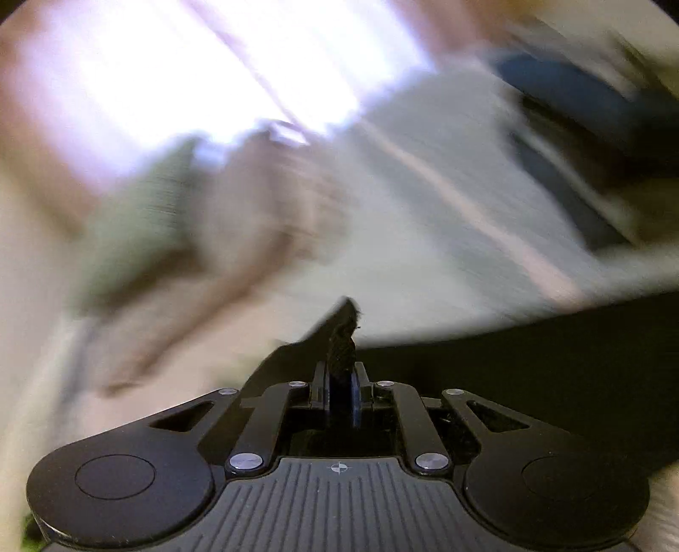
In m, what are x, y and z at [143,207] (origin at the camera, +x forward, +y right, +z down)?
(0.441, -0.311, -0.142)

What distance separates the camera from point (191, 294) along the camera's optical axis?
0.484 meters

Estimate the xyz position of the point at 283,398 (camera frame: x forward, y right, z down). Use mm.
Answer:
(83, -13, 29)

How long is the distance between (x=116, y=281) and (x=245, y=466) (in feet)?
1.917

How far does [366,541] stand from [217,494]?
2.9 cm

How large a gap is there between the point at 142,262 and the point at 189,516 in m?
0.529

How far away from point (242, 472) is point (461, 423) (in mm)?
53

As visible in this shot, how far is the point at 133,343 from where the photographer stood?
526 mm

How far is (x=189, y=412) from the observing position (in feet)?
0.248

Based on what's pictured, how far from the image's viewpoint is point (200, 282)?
47.6cm

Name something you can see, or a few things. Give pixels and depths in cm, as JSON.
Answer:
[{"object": "black garment", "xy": [531, 382], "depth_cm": 14.3}]

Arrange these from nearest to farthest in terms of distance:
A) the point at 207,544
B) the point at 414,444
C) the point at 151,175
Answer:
1. the point at 207,544
2. the point at 414,444
3. the point at 151,175

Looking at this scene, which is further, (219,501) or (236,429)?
(236,429)

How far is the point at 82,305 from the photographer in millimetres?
525

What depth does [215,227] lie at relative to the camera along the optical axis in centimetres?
45.7

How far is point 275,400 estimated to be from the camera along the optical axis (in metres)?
0.082

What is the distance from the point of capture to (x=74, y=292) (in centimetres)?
50.8

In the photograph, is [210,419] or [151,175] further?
[151,175]
